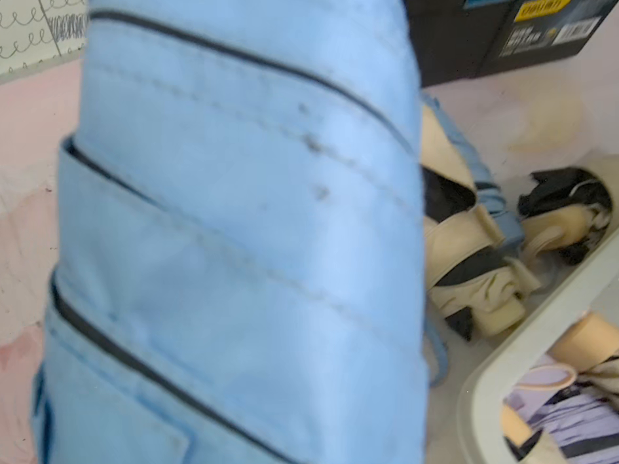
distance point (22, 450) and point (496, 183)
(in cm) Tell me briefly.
About 45.7 centimetres apart.
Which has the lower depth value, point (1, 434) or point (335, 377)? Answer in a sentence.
Point (335, 377) is nearer the lens.
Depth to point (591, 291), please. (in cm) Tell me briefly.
22.9 centimetres or so.
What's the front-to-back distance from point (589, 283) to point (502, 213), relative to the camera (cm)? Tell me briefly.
Something like 17.5 centimetres.
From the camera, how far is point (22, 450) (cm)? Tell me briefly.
Looks like 27.1 centimetres.
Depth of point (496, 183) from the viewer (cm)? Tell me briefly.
46.0 centimetres, roughly.
